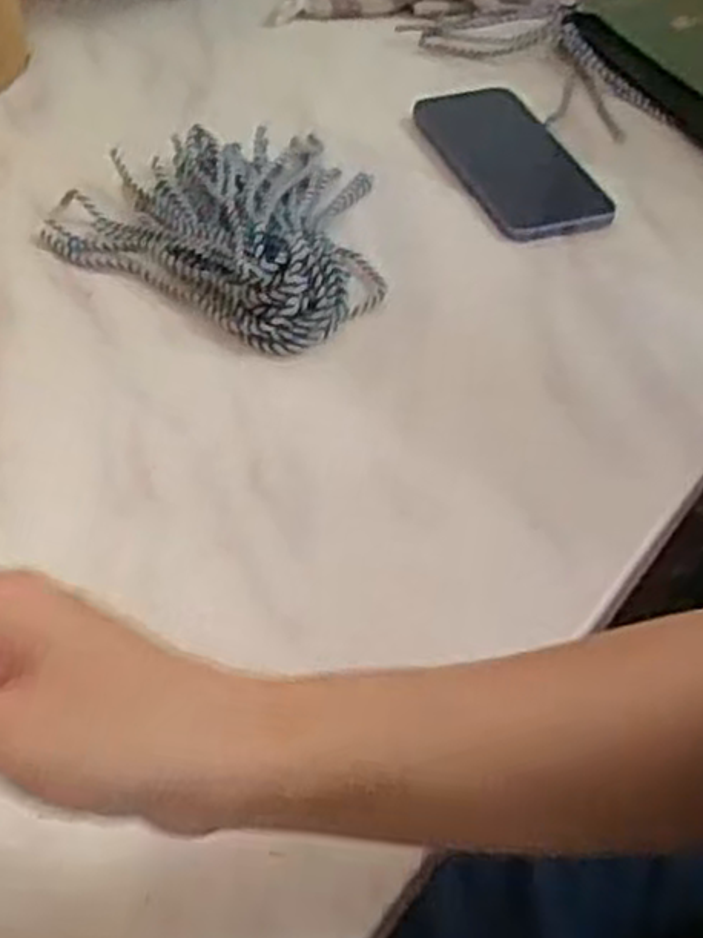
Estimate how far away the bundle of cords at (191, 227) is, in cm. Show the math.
Opposite edges: (113, 162), (386, 290)
Actual span across the line of sight ≈ 16.8 cm
Span in the image = sqrt((386 - 113)^2 + (290 - 162)^2) = 302 px
Focal length ≈ 1170 px
Depth = focal length * actual span / span in the image = 1170 * 16.8 / 302 = 65.1 cm
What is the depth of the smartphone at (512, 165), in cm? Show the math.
Opposite edges: (446, 94), (571, 234)
Actual span across the line of sight ≈ 11.5 cm
Span in the image = sqrt((571 - 446)^2 + (234 - 94)^2) = 188 px
Depth = focal length * actual span / span in the image = 1170 * 11.5 / 188 = 71.6 cm
